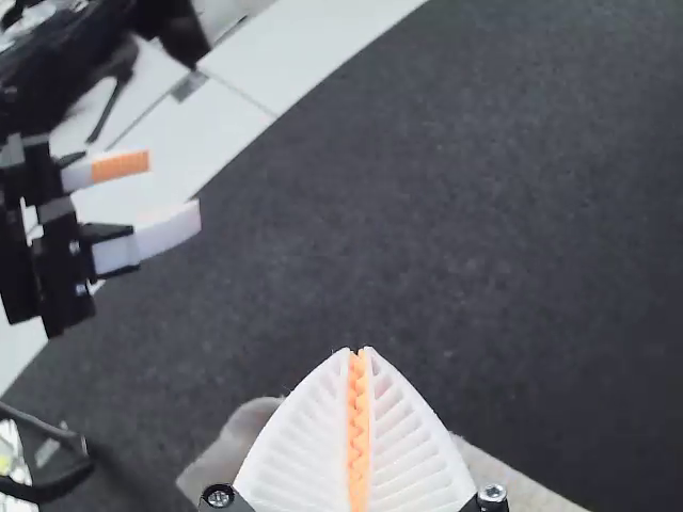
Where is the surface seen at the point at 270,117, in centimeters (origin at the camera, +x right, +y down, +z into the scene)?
(-7.2, -13.7, 51.7)

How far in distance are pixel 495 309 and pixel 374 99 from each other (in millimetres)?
229

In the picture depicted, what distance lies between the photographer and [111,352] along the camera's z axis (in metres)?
0.42

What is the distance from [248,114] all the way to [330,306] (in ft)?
0.85

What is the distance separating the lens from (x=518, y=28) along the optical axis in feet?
1.49

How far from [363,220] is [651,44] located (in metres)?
0.28

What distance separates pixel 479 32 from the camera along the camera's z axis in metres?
0.47

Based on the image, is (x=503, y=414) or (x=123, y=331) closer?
(x=503, y=414)

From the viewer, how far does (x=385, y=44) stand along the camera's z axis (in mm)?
512

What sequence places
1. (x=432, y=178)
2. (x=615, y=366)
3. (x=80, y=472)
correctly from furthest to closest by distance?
(x=432, y=178), (x=80, y=472), (x=615, y=366)

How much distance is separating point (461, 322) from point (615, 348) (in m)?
0.09

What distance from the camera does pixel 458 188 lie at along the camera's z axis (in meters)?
0.38

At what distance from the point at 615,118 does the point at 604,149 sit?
32 mm

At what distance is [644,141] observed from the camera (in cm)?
33.6

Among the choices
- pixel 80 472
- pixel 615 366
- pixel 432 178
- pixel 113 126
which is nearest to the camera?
pixel 615 366

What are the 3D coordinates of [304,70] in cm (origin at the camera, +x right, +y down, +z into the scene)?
(-4.4, -19.3, 54.5)

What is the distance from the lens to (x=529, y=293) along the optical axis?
0.31 m

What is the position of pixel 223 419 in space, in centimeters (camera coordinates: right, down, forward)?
(-7.8, 9.3, 34.7)

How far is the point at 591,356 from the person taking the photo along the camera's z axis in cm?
27.5

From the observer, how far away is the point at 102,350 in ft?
1.42

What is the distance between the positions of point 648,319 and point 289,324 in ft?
0.71
